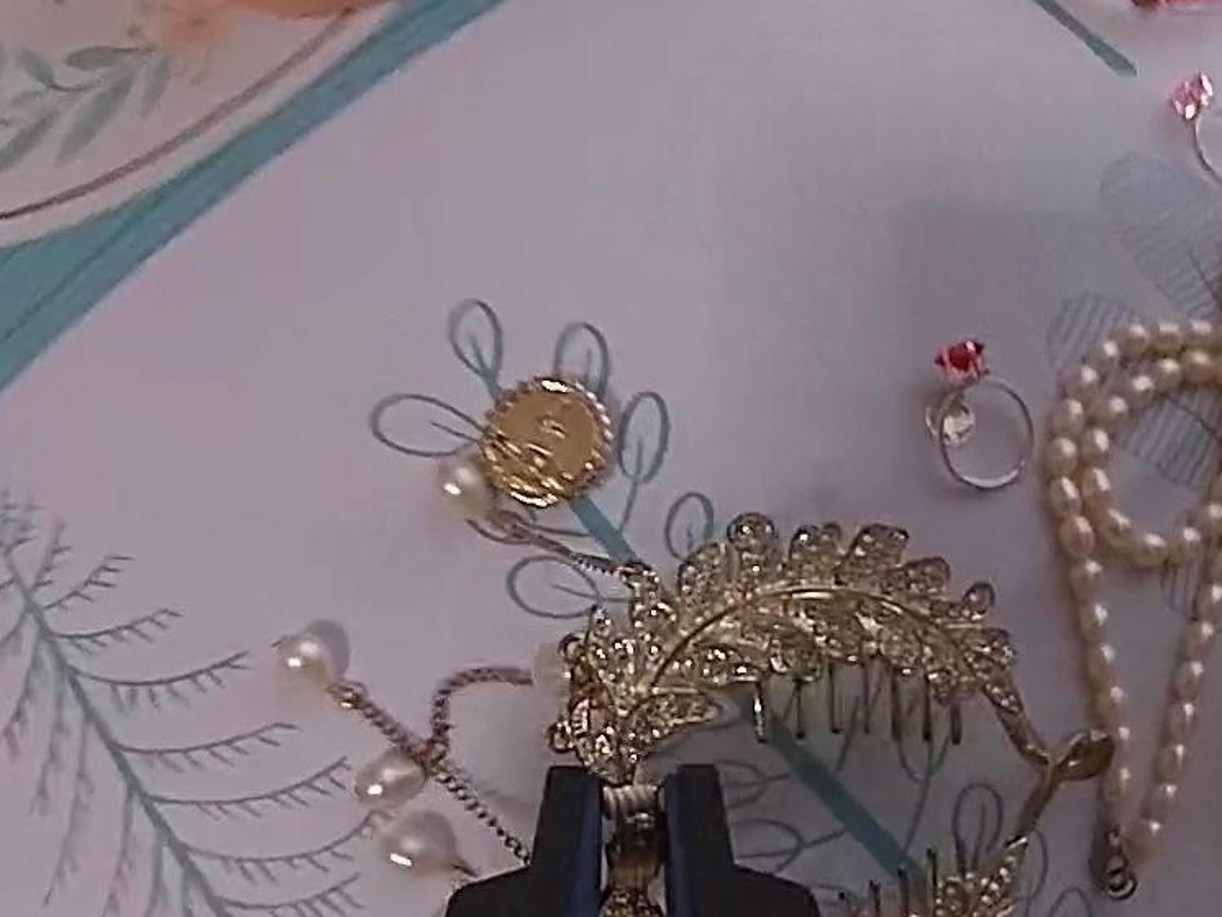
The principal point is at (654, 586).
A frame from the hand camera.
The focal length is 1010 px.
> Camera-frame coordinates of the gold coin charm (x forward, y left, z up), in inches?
(5.8, 0.5, 0.4)
